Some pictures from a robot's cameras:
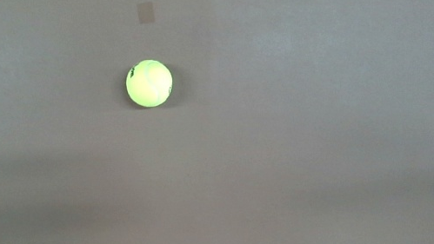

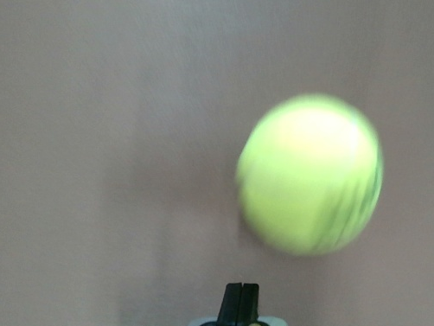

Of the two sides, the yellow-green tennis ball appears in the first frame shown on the left.
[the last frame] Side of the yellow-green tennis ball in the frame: right.
